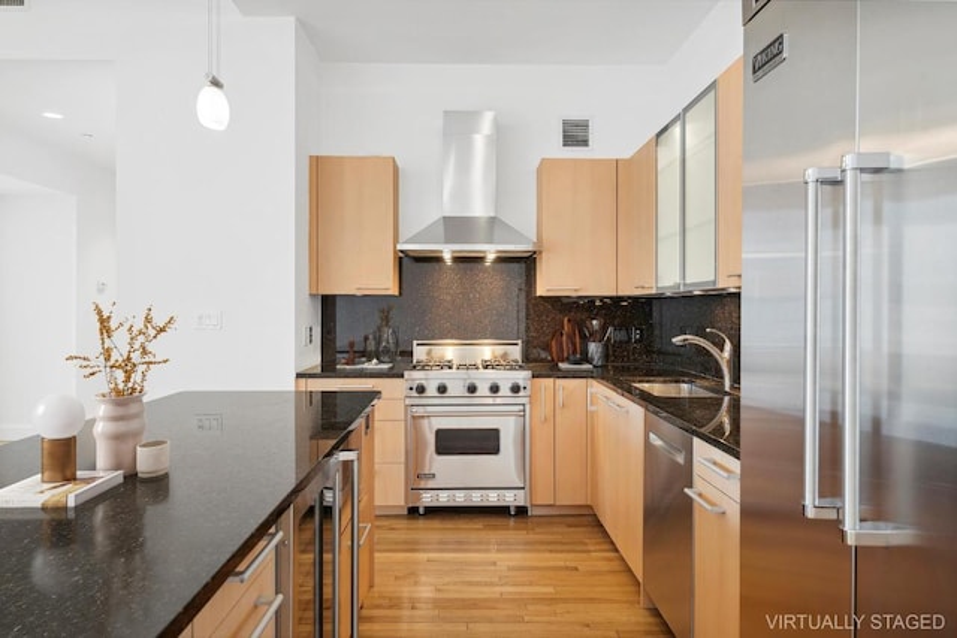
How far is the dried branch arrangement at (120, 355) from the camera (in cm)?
136.8
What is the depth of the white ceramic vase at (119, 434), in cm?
134.6
